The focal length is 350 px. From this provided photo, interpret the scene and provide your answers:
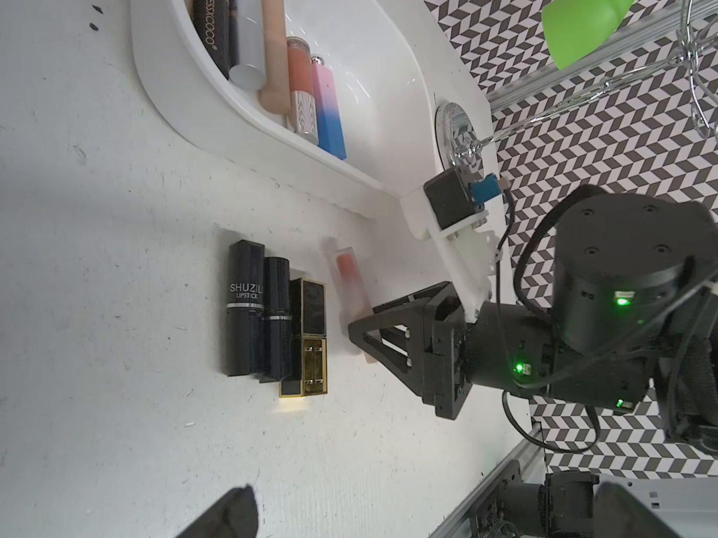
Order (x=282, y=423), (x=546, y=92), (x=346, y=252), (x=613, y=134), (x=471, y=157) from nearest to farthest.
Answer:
(x=282, y=423), (x=346, y=252), (x=471, y=157), (x=613, y=134), (x=546, y=92)

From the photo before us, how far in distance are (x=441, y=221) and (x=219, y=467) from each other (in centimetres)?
19.2

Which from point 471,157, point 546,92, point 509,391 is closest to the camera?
point 509,391

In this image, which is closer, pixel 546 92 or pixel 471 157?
pixel 471 157

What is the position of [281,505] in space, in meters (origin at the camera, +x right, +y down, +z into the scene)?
(-0.050, 0.148, 0.234)

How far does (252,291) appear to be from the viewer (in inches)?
9.20

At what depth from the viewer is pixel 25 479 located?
6.16 inches

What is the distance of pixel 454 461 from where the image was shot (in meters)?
0.415

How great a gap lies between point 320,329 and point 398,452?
16.3cm

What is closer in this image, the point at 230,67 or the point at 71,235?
the point at 71,235

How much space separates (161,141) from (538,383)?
25.6 cm

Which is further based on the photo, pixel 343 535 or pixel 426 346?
pixel 343 535

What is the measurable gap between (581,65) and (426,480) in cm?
83.7

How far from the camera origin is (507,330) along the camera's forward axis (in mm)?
210

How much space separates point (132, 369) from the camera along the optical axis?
191 millimetres

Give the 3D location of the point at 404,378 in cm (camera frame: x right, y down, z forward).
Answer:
(3.5, 7.7, 25.5)

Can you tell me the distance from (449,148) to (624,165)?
0.437 m

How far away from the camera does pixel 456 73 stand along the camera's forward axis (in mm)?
692

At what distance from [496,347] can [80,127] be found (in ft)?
0.813

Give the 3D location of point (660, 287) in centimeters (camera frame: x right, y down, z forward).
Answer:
(12.4, 0.7, 12.9)

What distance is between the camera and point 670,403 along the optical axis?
0.154 metres

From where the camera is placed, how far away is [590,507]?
1.205 feet

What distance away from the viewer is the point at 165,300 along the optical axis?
210 mm
